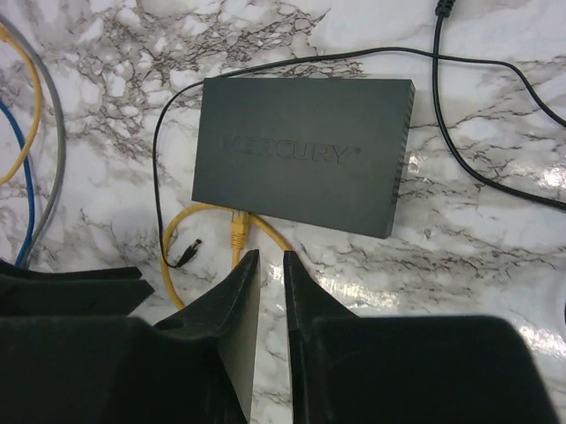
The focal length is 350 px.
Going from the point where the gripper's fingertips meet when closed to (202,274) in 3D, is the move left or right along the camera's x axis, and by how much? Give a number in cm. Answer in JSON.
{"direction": "left", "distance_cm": 7.0}

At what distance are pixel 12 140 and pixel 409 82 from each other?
49.3 cm

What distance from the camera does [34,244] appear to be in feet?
1.443

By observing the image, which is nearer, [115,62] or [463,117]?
[463,117]

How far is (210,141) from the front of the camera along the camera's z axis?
27.4 centimetres

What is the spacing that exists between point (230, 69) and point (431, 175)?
183 mm

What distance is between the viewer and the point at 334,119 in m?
0.228

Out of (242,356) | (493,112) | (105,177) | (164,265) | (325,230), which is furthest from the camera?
(105,177)

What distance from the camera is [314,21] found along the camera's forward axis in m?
0.255

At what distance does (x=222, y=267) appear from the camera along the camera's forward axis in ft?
1.010

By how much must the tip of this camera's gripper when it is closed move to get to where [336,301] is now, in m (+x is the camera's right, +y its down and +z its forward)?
(0.019, 0.003, -0.058)

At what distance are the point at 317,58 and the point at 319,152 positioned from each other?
0.077m

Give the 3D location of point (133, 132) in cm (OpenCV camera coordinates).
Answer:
(-15.3, -8.2, 34.7)

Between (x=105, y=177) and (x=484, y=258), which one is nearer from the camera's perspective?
(x=484, y=258)

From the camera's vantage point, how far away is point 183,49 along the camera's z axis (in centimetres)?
31.2

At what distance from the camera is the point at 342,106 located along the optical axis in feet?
0.737

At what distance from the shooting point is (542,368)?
0.206 meters

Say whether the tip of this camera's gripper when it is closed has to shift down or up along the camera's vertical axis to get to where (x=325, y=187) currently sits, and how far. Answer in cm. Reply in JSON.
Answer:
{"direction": "up", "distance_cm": 3.7}

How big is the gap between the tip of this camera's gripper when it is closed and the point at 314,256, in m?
0.123

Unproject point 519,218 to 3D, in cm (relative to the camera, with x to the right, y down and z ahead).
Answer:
(14.1, 0.3, 20.7)

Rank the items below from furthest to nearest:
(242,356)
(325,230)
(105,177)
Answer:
(105,177), (325,230), (242,356)

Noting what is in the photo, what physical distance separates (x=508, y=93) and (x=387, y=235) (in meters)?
0.111

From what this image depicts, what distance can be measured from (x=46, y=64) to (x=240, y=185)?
1.065 ft

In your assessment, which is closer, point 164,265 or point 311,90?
point 311,90

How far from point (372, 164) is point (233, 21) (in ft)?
0.576

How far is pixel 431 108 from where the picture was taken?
0.736 ft

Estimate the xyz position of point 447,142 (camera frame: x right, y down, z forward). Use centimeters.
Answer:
(10.3, -4.5, 21.9)
